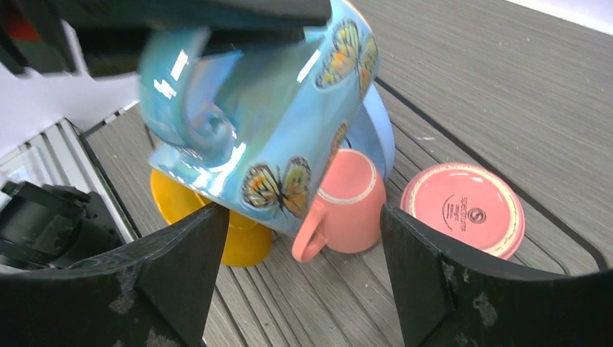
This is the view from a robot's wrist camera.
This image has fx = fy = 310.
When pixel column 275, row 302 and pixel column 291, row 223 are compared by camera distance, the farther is pixel column 275, row 302.
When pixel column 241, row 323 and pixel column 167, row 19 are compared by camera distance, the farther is pixel column 241, row 323.
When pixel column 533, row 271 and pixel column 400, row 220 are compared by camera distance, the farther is pixel column 400, row 220.
